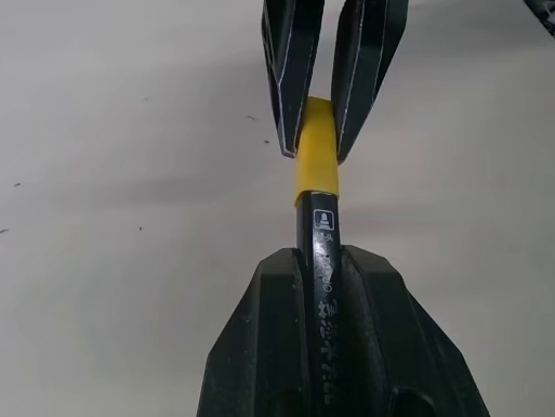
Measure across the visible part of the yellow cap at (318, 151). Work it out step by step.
Actual size ≈ 1.0 cm
Endpoints: (298, 151), (335, 151)
Size in the image = 335 - 298 = 37 px
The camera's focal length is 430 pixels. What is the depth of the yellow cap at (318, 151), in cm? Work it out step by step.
Depth = focal length · actual size / size in the image = 430 · 1.0 / 37 = 11.6 cm
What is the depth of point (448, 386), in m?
0.061
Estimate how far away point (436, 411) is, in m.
0.058
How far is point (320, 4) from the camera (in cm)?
11.2
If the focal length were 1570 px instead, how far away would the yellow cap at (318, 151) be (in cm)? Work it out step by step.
Depth = focal length · actual size / size in the image = 1570 · 1.0 / 37 = 42.4 cm
